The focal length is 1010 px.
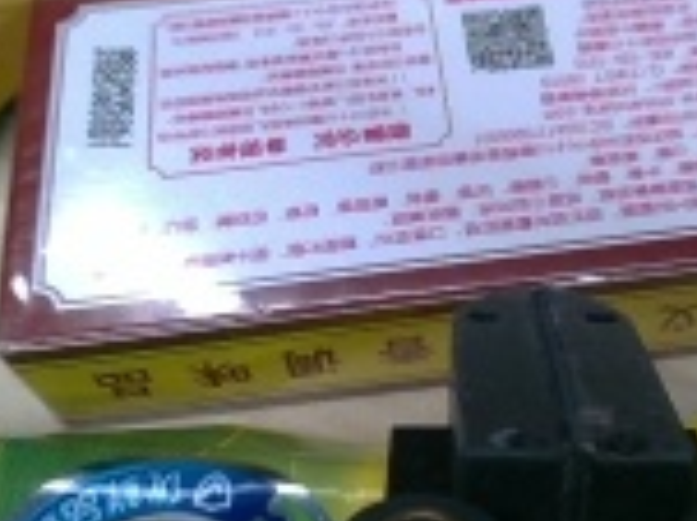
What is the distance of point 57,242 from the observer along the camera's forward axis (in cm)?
12.4

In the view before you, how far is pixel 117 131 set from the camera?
0.435ft

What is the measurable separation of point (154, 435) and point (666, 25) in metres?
0.09

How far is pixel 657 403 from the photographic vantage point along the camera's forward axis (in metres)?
0.08

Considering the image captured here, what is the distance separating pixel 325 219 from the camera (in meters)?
0.12

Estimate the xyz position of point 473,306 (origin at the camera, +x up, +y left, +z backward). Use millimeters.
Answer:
(-5, -14, -115)

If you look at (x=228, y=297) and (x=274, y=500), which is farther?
(x=228, y=297)

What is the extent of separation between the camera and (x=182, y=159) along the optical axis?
129mm

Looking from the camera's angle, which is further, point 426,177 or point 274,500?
point 426,177

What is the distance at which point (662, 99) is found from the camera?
0.13 meters

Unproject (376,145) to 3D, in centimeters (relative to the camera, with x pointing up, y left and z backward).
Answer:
(1.5, -0.4, -12.8)

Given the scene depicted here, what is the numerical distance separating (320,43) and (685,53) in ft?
0.16

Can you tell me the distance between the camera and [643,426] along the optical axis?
0.07 m

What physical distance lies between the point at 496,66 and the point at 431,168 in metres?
0.02

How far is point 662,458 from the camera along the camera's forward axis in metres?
0.07

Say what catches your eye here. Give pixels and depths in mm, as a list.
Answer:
- box [473, 108]: 130 mm

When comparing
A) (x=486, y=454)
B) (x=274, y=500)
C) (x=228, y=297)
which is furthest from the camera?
(x=228, y=297)
